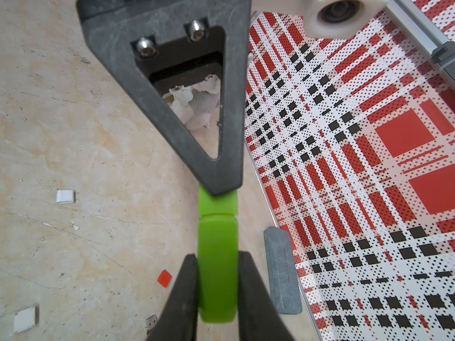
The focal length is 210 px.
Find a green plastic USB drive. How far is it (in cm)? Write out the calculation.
Position in the image: (218, 235)
Edge pixels: (198, 253), (238, 253)
Size in pixels = 238 - 198 = 40 px
Actual size ≈ 1.7 cm
Depth = focal length * actual size / size in pixels = 210 * 1.7 / 40 = 8.9 cm
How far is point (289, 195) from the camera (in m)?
0.609
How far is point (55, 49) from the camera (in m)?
0.390
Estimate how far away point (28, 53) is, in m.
0.354
